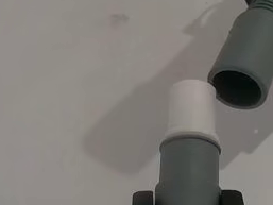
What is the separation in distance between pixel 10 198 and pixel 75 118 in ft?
0.261

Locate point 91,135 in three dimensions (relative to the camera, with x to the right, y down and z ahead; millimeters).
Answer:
(-34, 26, 328)

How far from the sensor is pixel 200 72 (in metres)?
0.328

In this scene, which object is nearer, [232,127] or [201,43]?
[232,127]

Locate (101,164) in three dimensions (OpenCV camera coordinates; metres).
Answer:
(-0.026, 0.046, 0.309)

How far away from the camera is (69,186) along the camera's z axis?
0.303 meters

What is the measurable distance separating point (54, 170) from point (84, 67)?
0.319 ft

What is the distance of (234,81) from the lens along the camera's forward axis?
198mm

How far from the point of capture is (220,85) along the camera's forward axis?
0.199 meters

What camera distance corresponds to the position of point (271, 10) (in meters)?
0.201

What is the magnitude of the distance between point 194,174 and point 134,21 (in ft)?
0.780

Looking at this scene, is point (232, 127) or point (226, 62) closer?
point (226, 62)

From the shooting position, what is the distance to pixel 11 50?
1.312 feet

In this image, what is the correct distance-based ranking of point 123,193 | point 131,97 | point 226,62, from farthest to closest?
point 131,97 → point 123,193 → point 226,62

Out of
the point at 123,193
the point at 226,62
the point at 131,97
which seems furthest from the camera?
the point at 131,97

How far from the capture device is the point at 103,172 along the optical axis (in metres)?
0.304

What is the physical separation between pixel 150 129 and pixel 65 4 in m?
0.165

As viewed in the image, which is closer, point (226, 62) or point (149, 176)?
point (226, 62)

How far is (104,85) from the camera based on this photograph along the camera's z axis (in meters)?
0.351

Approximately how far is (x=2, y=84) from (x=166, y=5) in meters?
0.159

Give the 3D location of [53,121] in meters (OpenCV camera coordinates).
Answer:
(-0.066, 0.016, 0.345)

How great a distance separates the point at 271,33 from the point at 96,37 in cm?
21.3

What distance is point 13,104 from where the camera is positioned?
36.6 centimetres
